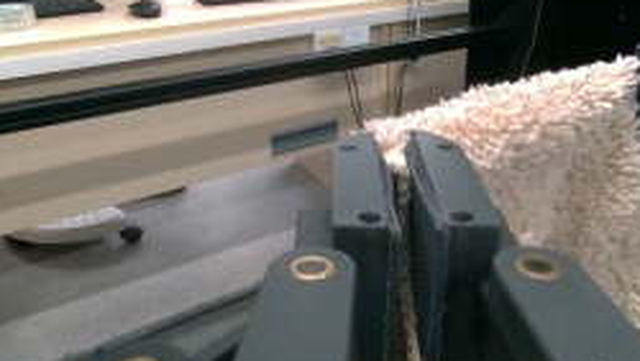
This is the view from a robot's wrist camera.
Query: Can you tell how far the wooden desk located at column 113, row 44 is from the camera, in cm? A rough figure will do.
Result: It's about 116 centimeters away.
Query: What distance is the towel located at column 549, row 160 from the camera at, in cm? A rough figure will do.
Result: Maybe 15 centimeters.
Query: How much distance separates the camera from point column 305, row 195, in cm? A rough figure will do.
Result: Maybe 202 centimeters.
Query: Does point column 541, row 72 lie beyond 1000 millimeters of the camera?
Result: Yes
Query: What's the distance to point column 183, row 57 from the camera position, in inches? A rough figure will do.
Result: That's 50 inches.
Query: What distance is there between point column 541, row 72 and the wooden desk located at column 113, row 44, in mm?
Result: The distance is about 1024 millimeters.
